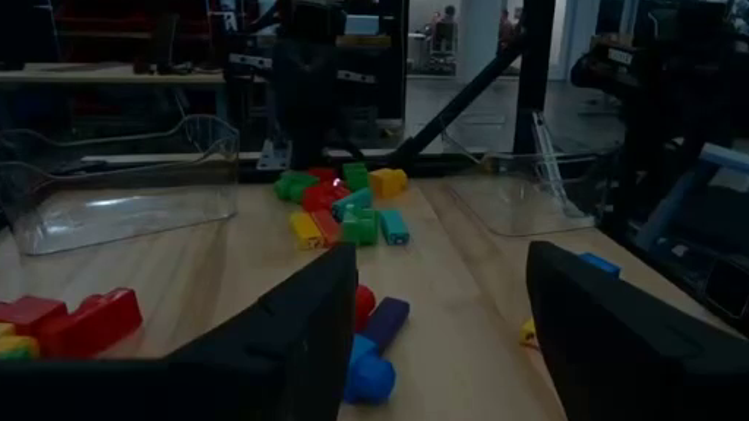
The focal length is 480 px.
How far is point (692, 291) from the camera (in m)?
0.460
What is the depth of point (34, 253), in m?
0.502
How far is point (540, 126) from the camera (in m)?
0.783
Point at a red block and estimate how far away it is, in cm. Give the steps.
Pixel: (85, 332)
Edges: (78, 307), (105, 348)
Size in the image = sqrt((105 - 78)^2 + (348 - 307)^2) = 49 px
Physical size ≈ 3.8 cm
Distance = focal length * physical size / size in the image = 480 * 3.8 / 49 = 37.2 cm
